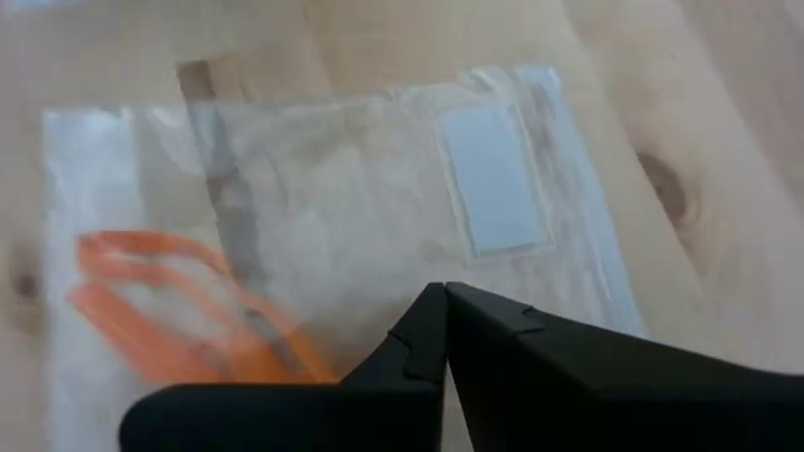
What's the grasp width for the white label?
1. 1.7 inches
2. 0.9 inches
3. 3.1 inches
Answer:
2.
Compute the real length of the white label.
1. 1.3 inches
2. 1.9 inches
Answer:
2.
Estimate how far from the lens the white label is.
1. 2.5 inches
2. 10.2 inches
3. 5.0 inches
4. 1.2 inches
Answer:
3.
